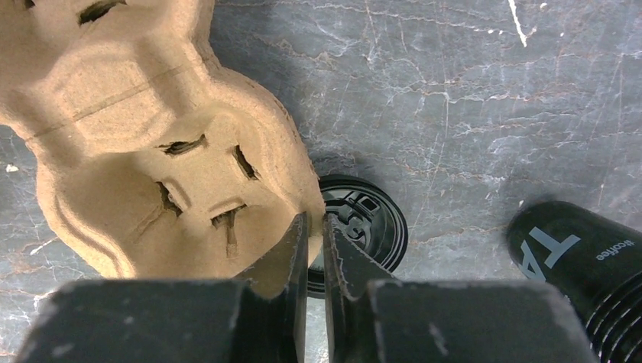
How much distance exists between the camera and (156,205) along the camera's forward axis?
0.170 metres

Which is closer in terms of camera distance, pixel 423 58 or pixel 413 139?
pixel 423 58

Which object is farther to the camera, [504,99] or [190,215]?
[504,99]

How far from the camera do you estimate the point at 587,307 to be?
0.632ft

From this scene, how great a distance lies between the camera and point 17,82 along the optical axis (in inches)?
4.54

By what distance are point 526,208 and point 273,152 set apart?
0.231m

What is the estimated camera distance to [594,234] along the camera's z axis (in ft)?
0.700

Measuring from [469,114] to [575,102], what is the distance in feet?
0.268

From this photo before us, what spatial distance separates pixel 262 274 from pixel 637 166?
1.098 feet

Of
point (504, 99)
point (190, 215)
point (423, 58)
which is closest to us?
point (190, 215)

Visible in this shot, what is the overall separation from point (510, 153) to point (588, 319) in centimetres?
11.5

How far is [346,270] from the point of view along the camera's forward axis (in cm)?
8.2

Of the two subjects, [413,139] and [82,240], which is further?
[413,139]

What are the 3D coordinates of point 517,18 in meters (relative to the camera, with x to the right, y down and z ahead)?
(0.121, -0.100, 0.203)

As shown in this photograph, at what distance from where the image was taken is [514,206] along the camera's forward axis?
267 mm

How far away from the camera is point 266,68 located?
0.192 metres

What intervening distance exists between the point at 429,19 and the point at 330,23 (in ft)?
0.195

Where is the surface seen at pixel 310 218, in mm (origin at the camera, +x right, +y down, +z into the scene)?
(-5, 17, 149)

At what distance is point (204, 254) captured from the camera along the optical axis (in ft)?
0.590

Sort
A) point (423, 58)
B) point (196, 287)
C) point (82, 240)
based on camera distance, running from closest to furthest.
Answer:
point (196, 287) → point (82, 240) → point (423, 58)

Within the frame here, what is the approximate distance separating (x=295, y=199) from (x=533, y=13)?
18.9cm

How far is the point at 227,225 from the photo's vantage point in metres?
0.188

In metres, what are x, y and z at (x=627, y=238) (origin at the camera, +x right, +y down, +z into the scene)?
(0.189, 0.035, 0.203)
